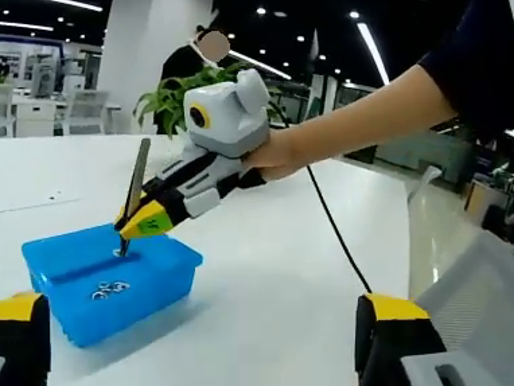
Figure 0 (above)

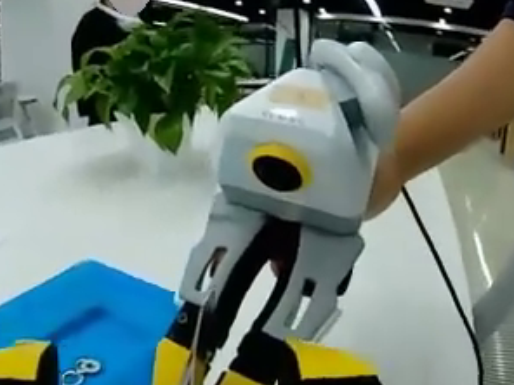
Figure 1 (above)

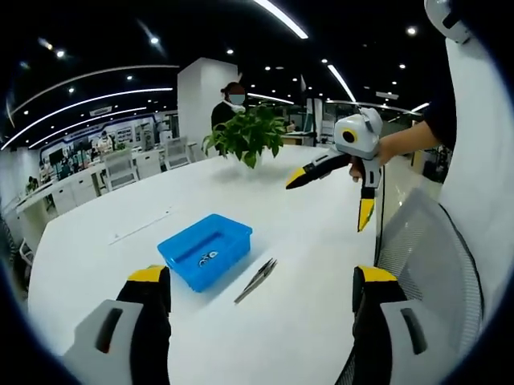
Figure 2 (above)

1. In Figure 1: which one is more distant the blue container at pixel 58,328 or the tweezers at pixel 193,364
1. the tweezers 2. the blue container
2. the blue container
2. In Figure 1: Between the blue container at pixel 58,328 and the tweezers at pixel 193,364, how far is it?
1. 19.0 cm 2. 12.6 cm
1. 19.0 cm
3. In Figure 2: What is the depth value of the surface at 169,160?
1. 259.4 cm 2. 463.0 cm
1. 259.4 cm
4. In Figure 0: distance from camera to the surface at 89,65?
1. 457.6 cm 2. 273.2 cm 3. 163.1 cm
1. 457.6 cm
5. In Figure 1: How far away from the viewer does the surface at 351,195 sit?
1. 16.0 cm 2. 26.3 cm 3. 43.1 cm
1. 16.0 cm
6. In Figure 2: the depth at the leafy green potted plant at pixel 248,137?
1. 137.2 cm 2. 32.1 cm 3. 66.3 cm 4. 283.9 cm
3. 66.3 cm
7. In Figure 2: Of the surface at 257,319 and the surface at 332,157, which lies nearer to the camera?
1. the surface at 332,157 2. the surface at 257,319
2. the surface at 257,319
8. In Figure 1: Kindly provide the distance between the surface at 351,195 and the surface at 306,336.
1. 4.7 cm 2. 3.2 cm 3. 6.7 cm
3. 6.7 cm
